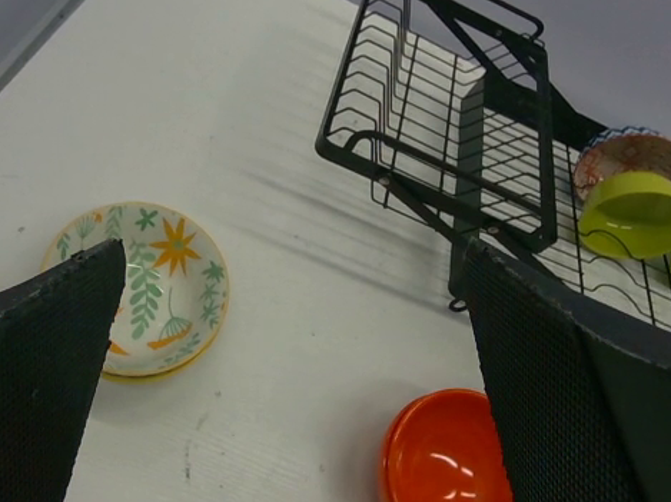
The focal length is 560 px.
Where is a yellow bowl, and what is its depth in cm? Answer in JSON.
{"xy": [638, 216], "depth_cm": 60.8}
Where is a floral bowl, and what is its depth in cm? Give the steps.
Position in the image: (170, 313)
Edge pixels: (100, 207), (190, 359)
Apparent size = sqrt((190 - 100)^2 + (359 - 207)^2) = 177 px
Physical size: about 12.0 cm
Depth = focal length * physical size / apparent size = 560 * 12.0 / 177 = 38.0 cm
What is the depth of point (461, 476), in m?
0.402
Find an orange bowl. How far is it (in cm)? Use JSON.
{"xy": [444, 459], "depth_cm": 40.3}
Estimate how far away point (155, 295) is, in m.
0.408
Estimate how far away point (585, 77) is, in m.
0.747
